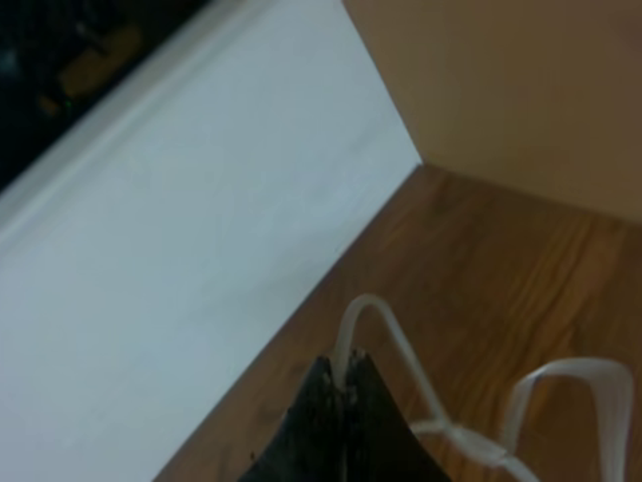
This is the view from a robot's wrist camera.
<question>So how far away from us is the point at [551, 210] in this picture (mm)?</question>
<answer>Looks like 585 mm.</answer>
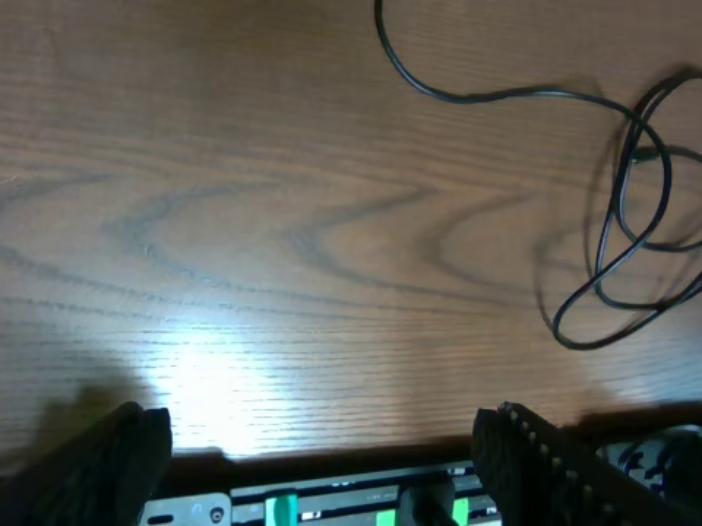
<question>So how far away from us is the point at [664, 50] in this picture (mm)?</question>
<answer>Looks like 394 mm.</answer>
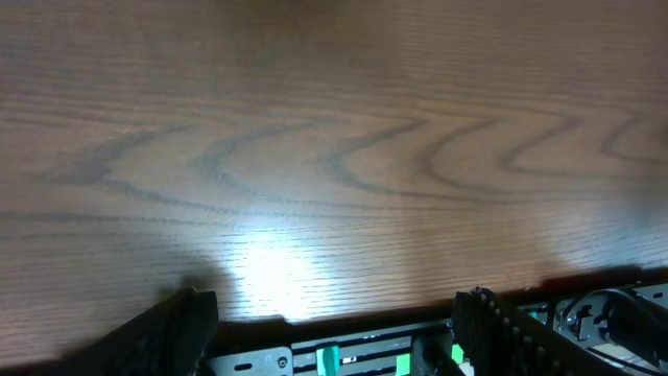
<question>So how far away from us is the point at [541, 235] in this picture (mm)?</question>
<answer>Looks like 398 mm.</answer>
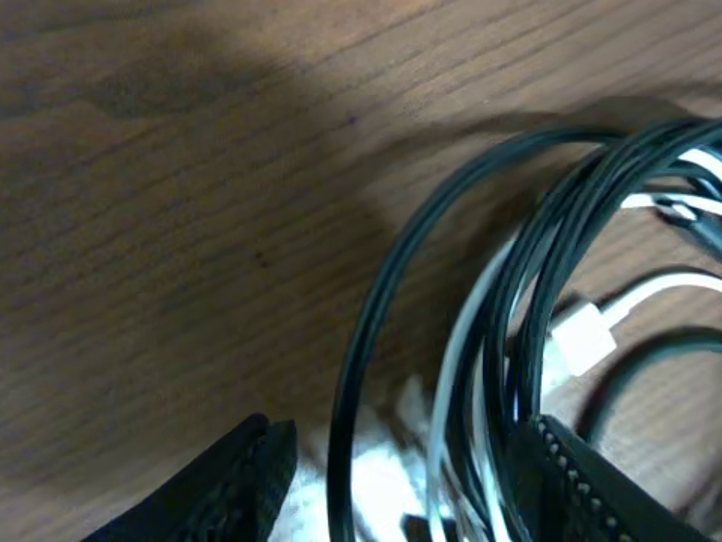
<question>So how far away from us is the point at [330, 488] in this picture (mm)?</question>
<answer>Looks like 112 mm.</answer>
